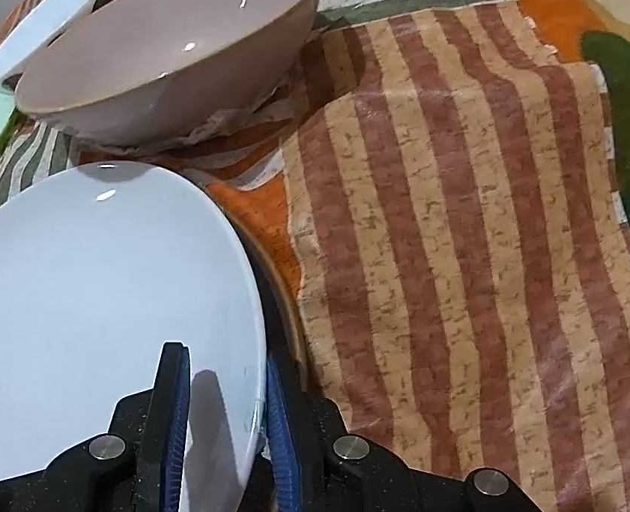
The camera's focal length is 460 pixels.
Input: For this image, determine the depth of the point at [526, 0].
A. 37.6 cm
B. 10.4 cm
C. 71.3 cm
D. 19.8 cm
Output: D
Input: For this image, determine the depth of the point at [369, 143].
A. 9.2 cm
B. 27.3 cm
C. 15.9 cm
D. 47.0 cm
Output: C
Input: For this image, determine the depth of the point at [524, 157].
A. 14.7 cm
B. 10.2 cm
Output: A
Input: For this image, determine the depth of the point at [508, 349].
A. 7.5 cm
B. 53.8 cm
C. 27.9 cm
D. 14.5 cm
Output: D
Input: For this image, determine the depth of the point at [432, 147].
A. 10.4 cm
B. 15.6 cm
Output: B
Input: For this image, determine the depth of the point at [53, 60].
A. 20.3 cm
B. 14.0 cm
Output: A
